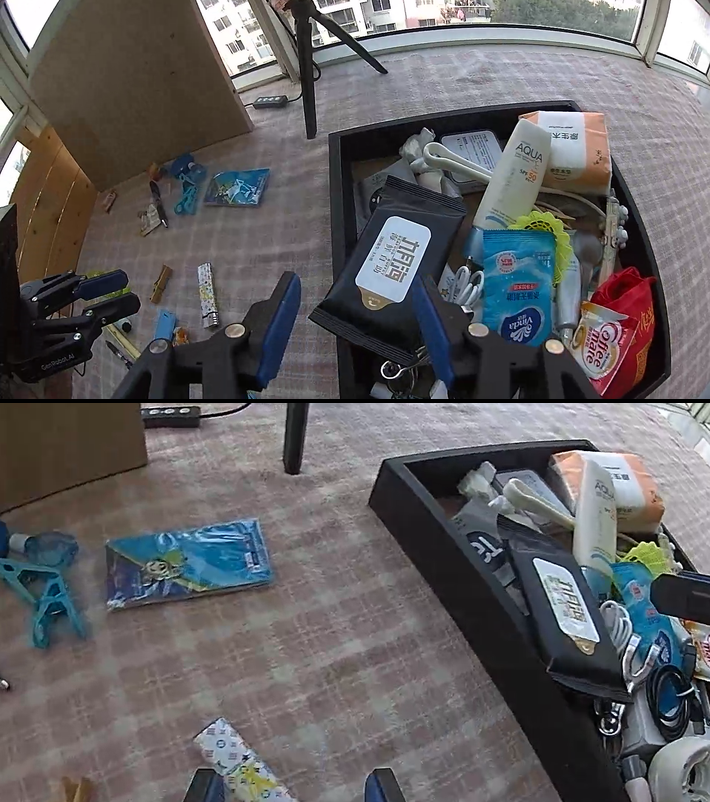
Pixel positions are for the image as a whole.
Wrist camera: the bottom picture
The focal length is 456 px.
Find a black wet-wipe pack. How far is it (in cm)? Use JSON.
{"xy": [569, 619], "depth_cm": 25.5}
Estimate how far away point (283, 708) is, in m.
0.262
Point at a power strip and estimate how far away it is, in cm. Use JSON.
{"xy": [171, 416], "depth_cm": 35.2}
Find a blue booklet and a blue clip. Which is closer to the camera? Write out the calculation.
Blue booklet: at (187, 563), depth ≈ 28.9 cm
Blue clip: at (47, 603), depth ≈ 25.3 cm
Comparison: 25.3 < 28.9
Closer to the camera: blue clip
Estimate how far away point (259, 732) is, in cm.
25.3
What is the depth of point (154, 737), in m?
0.242
